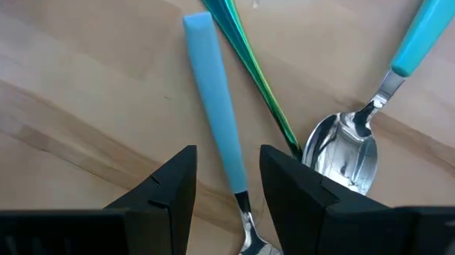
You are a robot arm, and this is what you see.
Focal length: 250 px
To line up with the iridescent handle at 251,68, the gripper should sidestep right.
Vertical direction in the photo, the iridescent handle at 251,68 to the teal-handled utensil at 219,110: down.
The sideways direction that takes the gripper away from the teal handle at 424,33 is left.
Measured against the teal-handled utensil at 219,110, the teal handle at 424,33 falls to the right in the image.
